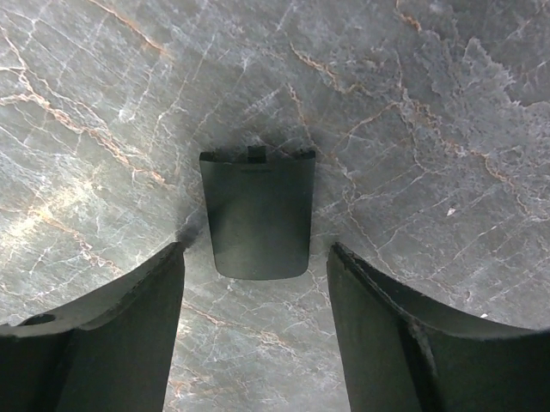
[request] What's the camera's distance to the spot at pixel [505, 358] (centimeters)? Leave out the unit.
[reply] 4.7
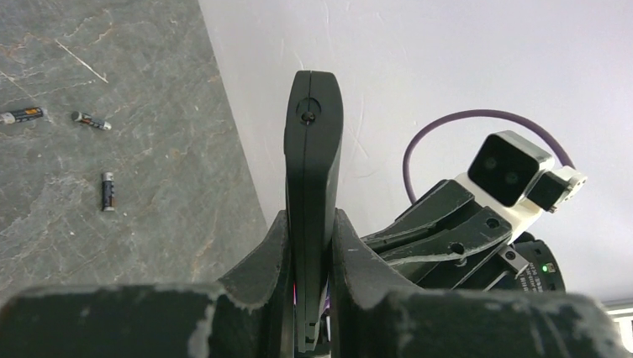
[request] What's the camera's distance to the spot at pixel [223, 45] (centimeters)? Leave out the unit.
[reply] 76.8
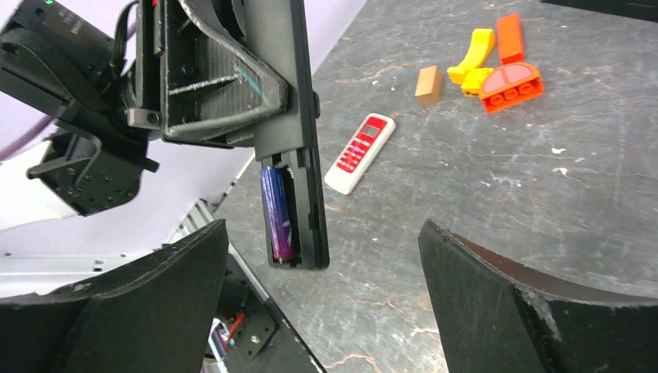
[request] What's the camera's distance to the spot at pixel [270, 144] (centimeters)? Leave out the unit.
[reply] 16.3
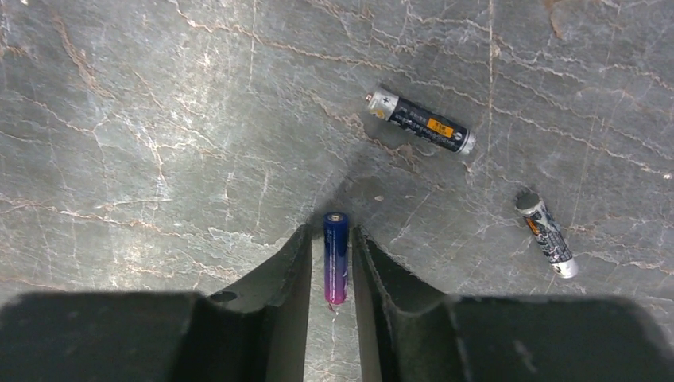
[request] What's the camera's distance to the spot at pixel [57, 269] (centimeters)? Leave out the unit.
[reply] 16.9
